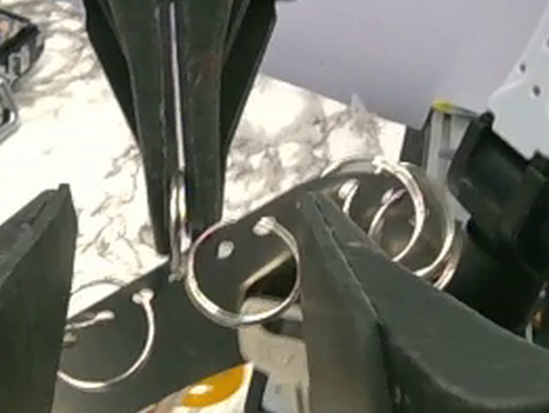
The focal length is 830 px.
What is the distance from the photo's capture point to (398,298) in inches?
3.87

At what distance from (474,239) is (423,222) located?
0.39 m

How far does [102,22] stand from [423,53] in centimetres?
65.5

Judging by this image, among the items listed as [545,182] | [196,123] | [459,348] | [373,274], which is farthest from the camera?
[545,182]

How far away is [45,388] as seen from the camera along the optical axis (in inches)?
4.98

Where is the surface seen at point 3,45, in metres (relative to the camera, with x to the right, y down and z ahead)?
(-0.215, -0.127, 0.632)

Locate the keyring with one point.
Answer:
(242, 264)

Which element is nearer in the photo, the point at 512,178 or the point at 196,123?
the point at 196,123

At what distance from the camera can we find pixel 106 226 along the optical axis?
56.2 centimetres

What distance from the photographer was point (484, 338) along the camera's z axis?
3.45 inches

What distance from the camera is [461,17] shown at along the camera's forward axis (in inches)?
31.29

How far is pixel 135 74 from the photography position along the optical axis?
0.17 m

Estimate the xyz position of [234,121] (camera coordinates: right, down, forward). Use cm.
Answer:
(-1.0, -2.1, 19.7)

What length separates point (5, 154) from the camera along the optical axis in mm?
591

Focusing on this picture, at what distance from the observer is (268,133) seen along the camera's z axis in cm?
71.9

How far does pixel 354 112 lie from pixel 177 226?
638 millimetres

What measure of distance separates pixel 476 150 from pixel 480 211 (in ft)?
0.12

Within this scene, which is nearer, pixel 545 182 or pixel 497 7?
pixel 545 182
